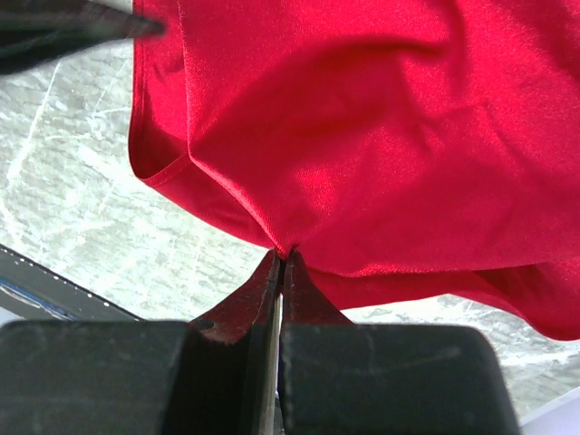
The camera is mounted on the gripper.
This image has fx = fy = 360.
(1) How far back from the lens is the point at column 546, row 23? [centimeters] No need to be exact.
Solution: Around 15 cm.
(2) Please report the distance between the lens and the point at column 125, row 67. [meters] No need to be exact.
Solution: Around 0.23 m.
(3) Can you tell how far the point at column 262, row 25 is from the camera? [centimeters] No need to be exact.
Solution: Around 16 cm.
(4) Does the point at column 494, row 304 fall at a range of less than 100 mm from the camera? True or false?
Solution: False.
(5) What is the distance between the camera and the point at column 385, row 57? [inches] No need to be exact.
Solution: Around 7 in.
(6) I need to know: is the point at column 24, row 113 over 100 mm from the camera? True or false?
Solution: True.
